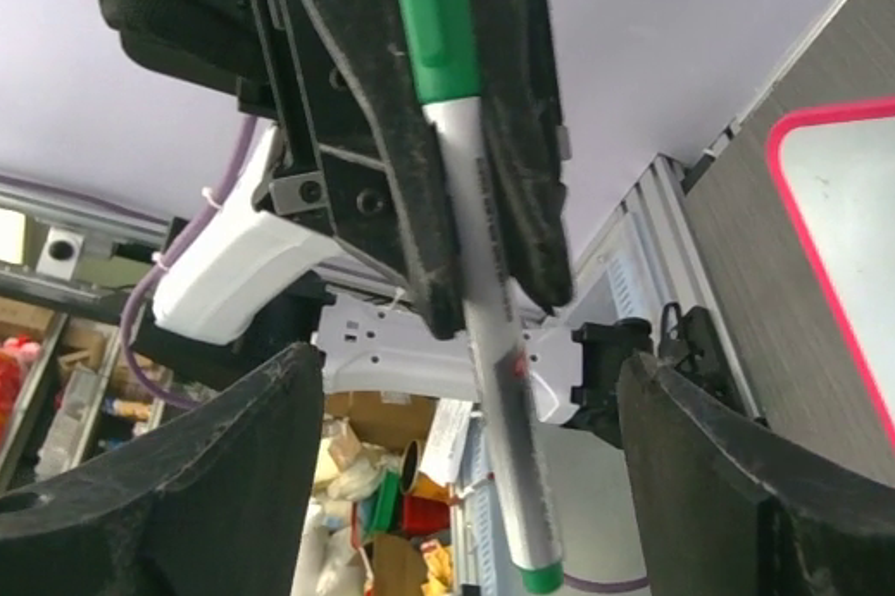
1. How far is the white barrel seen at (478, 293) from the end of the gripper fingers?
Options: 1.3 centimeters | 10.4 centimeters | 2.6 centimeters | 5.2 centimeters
2.6 centimeters
